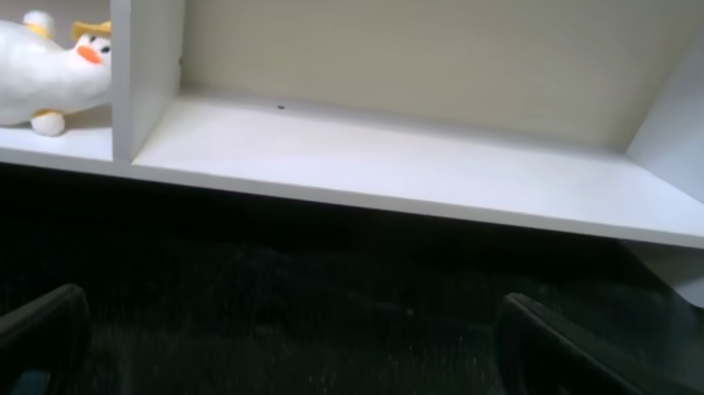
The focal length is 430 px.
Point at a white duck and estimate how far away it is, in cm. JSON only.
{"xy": [23, 73], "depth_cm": 29.1}
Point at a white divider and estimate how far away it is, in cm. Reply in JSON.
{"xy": [149, 47], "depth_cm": 31.0}
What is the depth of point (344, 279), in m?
0.361
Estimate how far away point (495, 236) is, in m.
0.458
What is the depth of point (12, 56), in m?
0.289
